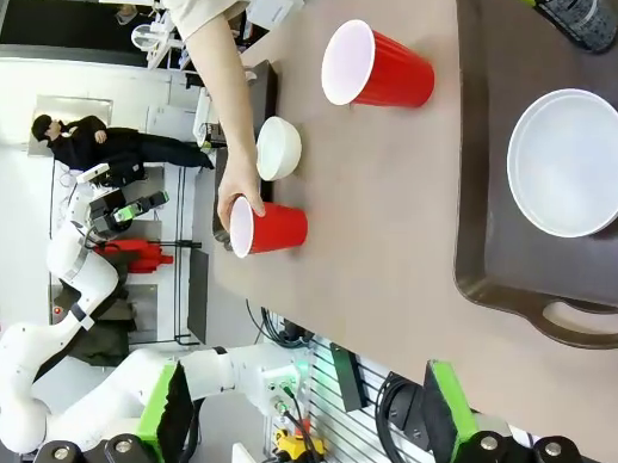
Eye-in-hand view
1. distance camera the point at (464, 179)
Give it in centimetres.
The point at (464, 179) sits about 41.2 centimetres away.
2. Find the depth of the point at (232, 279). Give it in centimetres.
Maybe 102.7 centimetres.
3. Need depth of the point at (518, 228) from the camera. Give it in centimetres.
About 38.1 centimetres from the camera.
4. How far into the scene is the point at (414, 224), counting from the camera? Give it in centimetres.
Estimated at 51.1 centimetres.
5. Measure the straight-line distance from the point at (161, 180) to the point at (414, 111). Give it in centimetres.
Roughly 384.6 centimetres in a straight line.
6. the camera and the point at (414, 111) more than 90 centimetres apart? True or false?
False.
